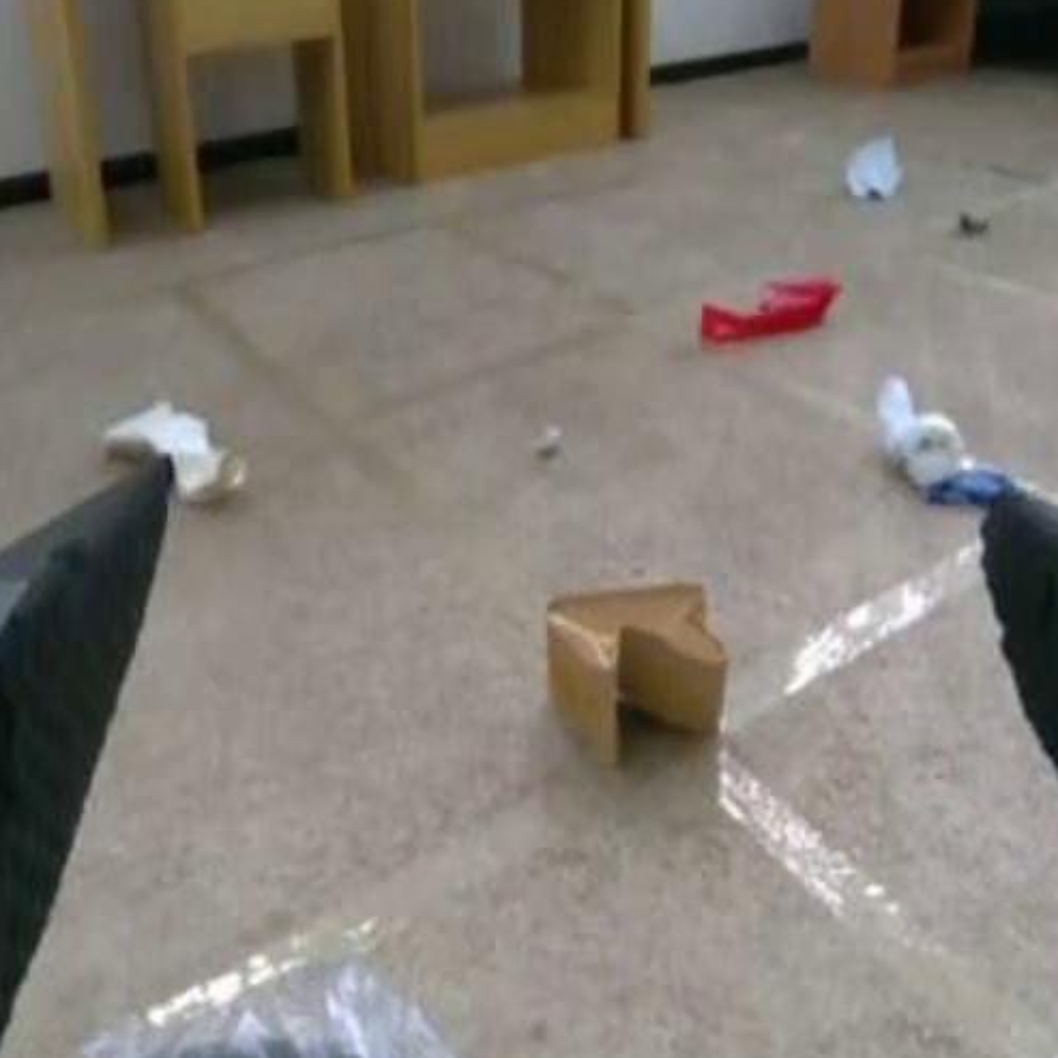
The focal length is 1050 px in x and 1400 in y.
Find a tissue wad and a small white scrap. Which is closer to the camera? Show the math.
Tissue wad: pixel (636, 647), depth ≈ 80.7 cm
Small white scrap: pixel (213, 475), depth ≈ 117.2 cm
Compare the depths: 80.7 < 117.2
Answer: tissue wad
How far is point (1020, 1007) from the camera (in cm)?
63.5
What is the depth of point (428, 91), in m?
2.740
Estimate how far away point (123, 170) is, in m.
2.344
